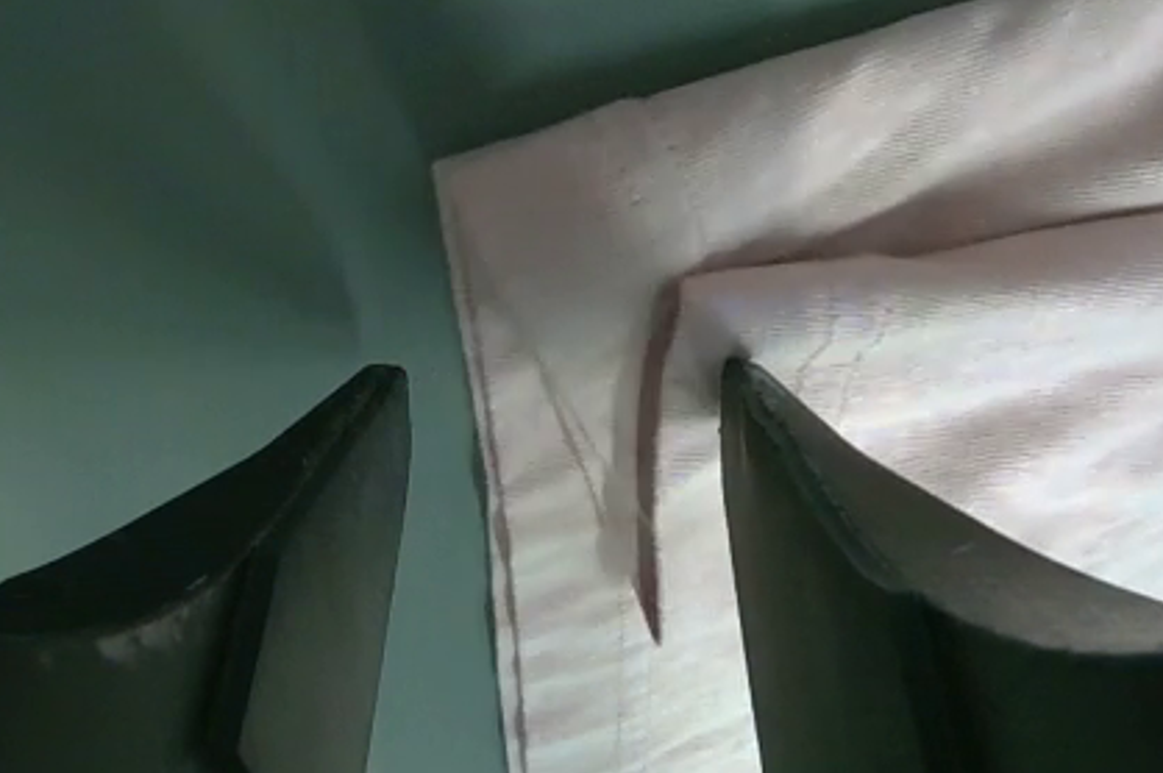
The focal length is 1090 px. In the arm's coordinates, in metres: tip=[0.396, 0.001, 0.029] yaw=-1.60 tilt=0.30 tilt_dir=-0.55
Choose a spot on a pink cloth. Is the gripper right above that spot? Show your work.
Pink cloth: at (1080, 237)
Where the gripper would land: (556, 368)
Gap right in the picture ≈ 0.072 m
Gap up in the picture ≈ 0.018 m
Picture right, in the arm's axes = (cos(yaw), sin(yaw)) = (cos(-1.60), sin(-1.60)) = (-0.029, -1.000)
Picture up, in the arm's axes = (-sin(yaw), cos(yaw)) = (1.000, -0.029)
Move = gap right · picture right + gap up · picture up = 0.072 · (-0.029, -1.000) + 0.018 · (1.000, -0.029) = (0.016, -0.073) m
Goal = tip + move = (0.396, 0.001) + (0.016, -0.073) = (0.412, -0.072) m
Length of the move = √(0.016² + (-0.073)²) = 0.075 m
Lined up (within 0.02 m)? 0.075 ≥ 0.02, so no
